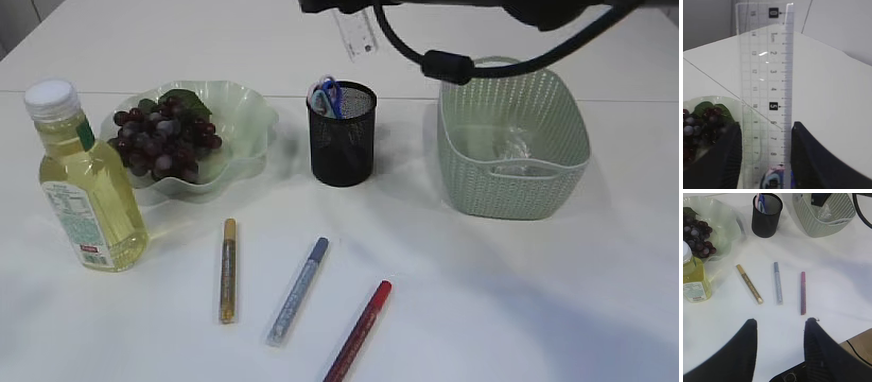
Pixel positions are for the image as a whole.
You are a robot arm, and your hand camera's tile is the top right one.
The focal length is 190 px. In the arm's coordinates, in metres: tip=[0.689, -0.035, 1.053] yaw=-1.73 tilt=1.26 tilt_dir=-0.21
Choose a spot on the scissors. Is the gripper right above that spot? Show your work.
Scissors: at (772, 177)
Where the gripper would land: (765, 127)
Error right in the image ≈ 0.008 m
Error up in the image ≈ -0.022 m
Image right, in the arm's axes = (cos(yaw), sin(yaw)) = (cos(-1.73), sin(-1.73)) = (-0.159, -0.987)
Image up, in the arm's axes = (-sin(yaw), cos(yaw)) = (0.987, -0.159)
Move = error right × image right + error up × image up = 0.008 × (-0.159, -0.987) + (-0.022) × (0.987, -0.159) = (-0.023, -0.004) m
Target = tip + move = (0.689, -0.035) + (-0.023, -0.004) = (0.666, -0.039) m
Length of the move = √((-0.023)² + (-0.004)²) = 0.023 m
Lined up (within 0.02 m)? 0.023 ≥ 0.02, so no
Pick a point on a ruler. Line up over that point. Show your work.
Ruler: at (765, 90)
Where the gripper would land: (765, 127)
Error right in the image ≈ -0.003 m
Error up in the image ≈ 0.007 m
Image right, in the arm's axes = (cos(yaw), sin(yaw)) = (cos(-1.73), sin(-1.73)) = (-0.159, -0.987)
Image up, in the arm's axes = (-sin(yaw), cos(yaw)) = (0.987, -0.159)
Move = error right × image right + error up × image up = -0.003 × (-0.159, -0.987) + 0.007 × (0.987, -0.159) = (0.007, 0.002) m
Target = tip + move = (0.689, -0.035) + (0.007, 0.002) = (0.696, -0.033) m
Length of the move = √(0.007² + 0.002²) = 0.007 m
Lined up to begin with (within 0.02 m)? 0.007 < 0.02, so yes
